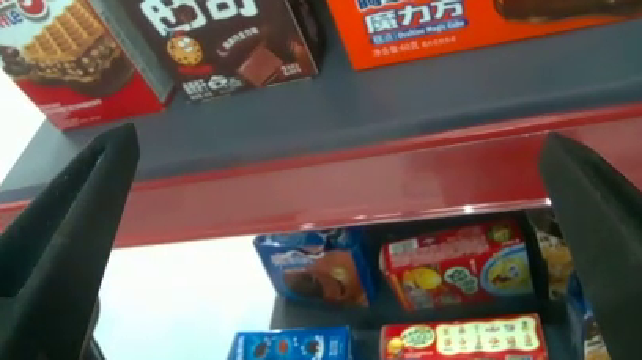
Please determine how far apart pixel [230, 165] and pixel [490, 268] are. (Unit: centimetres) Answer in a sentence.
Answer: The real-world distance between pixel [230, 165] and pixel [490, 268] is approximately 38.2cm.
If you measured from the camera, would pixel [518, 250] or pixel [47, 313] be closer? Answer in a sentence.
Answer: Of pixel [518, 250] and pixel [47, 313], nearest the camera position is pixel [47, 313].
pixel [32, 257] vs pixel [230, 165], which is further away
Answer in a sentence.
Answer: Of the two, pixel [32, 257] and pixel [230, 165], the farther is pixel [230, 165].
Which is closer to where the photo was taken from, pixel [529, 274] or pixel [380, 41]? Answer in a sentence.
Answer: Weighing pixel [529, 274] against pixel [380, 41] for camera distance, the nearer is pixel [380, 41].
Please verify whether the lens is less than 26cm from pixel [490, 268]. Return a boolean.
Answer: false
